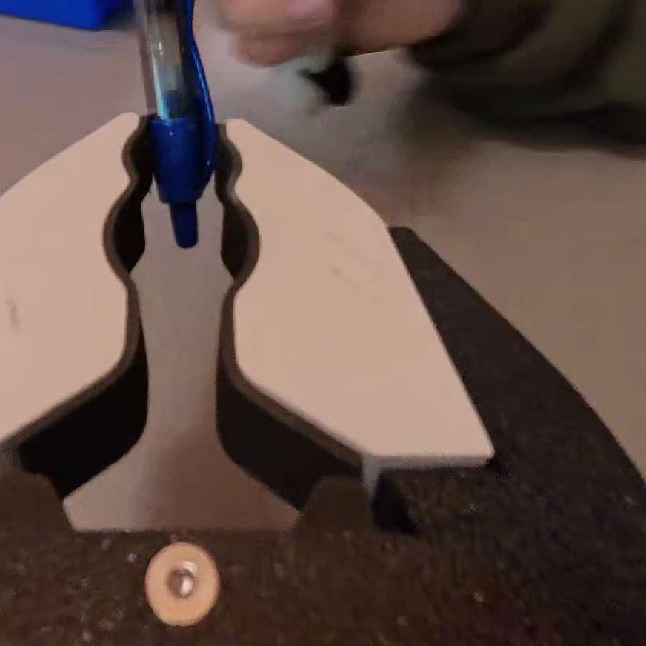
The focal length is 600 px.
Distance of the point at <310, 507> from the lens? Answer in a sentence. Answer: From where the picture was taken, the point at <310, 507> is about 2.5 inches away.
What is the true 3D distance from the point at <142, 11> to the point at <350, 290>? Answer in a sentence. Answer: The point at <142, 11> and the point at <350, 290> are 2.7 inches apart.
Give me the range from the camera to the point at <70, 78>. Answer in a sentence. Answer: Relative to the camera, the point at <70, 78> sits at a depth of 10.8 inches.
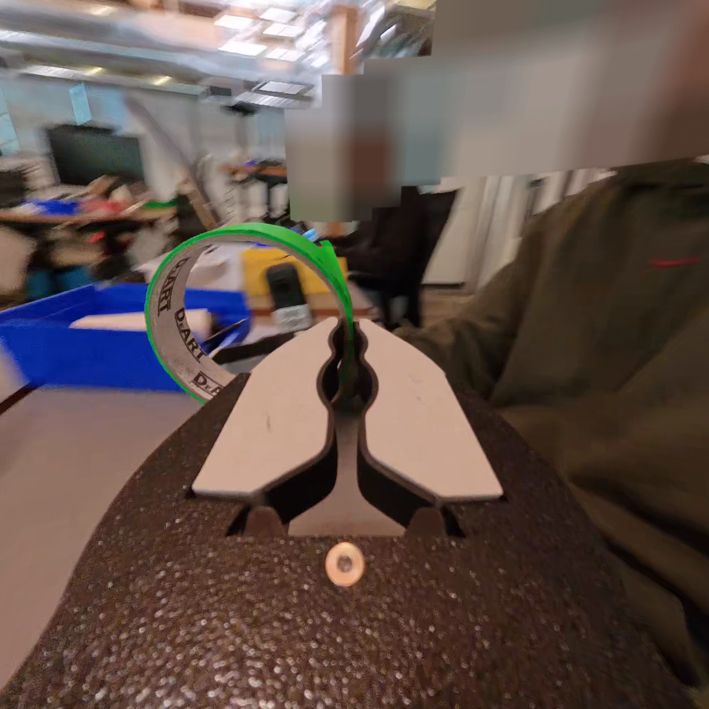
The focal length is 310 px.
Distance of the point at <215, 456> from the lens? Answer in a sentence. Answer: From where the picture was taken, the point at <215, 456> is about 2.8 inches away.
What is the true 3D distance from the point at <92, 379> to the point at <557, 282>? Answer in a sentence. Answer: The point at <92, 379> and the point at <557, 282> are 24.6 inches apart.
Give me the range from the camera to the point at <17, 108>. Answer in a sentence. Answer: Relative to the camera, the point at <17, 108> sits at a depth of 180.0 inches.
